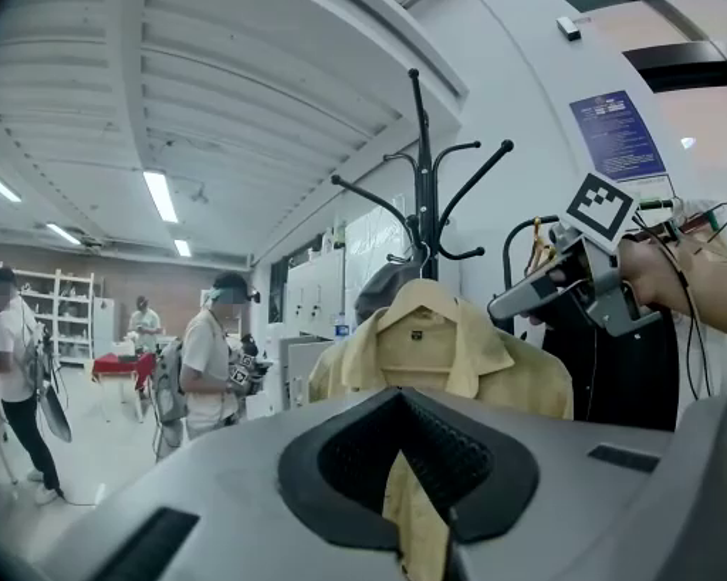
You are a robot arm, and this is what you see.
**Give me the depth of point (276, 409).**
2421 mm

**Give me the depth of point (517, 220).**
781 mm

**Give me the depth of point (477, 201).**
942 mm

